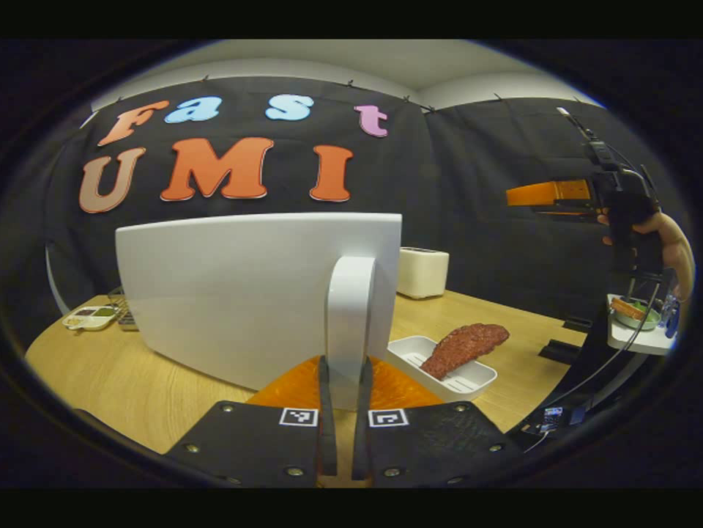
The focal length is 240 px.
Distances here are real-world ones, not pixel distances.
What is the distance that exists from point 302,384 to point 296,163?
0.83m

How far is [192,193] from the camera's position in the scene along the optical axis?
61.7 cm

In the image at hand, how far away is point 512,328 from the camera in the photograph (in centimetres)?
40.5

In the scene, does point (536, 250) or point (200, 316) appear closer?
point (200, 316)

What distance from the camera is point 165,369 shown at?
20.9 cm

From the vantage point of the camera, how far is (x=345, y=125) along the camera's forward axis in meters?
0.80

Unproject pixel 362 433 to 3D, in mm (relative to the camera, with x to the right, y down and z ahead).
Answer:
(5, 66, 60)

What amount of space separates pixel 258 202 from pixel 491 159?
94.2 cm

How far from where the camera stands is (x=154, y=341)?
198 mm

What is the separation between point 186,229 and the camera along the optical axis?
13.6 centimetres

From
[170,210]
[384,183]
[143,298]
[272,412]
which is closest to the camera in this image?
[272,412]

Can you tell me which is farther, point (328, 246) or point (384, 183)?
point (384, 183)

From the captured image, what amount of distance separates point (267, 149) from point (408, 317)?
29.16 inches

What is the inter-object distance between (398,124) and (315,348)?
3.763 feet

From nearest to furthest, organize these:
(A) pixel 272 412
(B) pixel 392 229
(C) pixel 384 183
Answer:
(A) pixel 272 412 → (B) pixel 392 229 → (C) pixel 384 183

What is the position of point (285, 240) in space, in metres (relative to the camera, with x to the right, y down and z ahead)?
(-0.038, -0.016, 0.132)

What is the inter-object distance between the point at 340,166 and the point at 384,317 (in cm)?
83.5

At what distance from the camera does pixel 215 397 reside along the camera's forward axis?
19.0 centimetres

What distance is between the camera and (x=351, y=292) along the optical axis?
0.11 meters

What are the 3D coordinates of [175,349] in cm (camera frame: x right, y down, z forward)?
(-19.7, 10.9, 19.2)

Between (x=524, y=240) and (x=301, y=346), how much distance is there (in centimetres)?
100.1

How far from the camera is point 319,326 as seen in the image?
148mm
